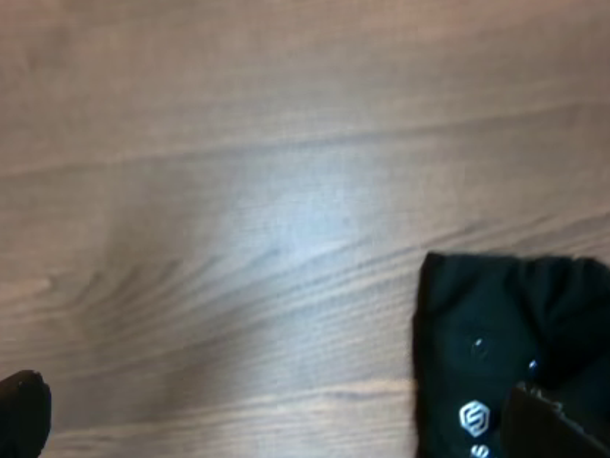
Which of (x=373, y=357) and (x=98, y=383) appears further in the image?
(x=373, y=357)

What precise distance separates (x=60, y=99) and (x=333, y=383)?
0.33m

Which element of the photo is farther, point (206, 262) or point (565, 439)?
point (206, 262)

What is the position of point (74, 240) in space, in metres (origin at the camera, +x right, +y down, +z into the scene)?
(-0.189, 0.009, 0.379)

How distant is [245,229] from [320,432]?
0.592 ft

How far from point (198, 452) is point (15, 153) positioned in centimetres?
28.7

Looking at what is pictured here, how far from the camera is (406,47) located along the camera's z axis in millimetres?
441

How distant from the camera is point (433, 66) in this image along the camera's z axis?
44.4 cm

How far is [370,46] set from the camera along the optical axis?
0.44 metres

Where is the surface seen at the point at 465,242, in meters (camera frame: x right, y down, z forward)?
(0.142, 0.013, 0.433)

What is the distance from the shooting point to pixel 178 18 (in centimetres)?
41.0

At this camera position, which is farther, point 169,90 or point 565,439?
point 169,90

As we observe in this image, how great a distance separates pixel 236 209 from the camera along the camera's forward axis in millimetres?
403

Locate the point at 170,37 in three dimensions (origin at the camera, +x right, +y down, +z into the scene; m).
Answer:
(-0.117, -0.166, 0.407)

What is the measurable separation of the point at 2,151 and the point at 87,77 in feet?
0.31

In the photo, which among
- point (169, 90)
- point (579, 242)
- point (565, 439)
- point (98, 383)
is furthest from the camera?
point (579, 242)

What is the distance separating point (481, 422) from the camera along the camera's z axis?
0.40 metres

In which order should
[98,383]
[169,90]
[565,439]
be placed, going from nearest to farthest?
[565,439] < [98,383] < [169,90]

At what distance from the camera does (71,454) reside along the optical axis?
0.36 metres

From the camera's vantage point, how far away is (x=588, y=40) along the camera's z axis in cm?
47.2

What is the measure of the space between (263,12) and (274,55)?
1.59 inches

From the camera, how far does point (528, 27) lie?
46.3 centimetres

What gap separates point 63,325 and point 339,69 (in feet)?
1.05
